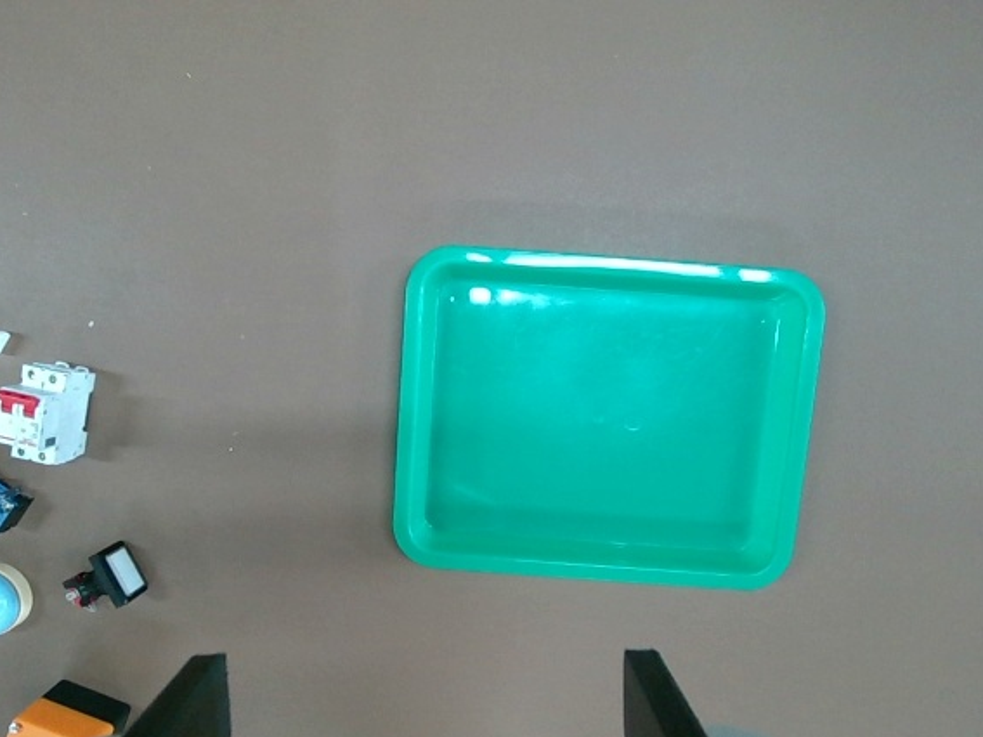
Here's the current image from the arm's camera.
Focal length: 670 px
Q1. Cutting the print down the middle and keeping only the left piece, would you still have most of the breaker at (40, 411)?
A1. Yes

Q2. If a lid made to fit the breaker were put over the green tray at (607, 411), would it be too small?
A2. Yes

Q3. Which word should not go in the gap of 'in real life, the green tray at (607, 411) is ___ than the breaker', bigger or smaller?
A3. Smaller

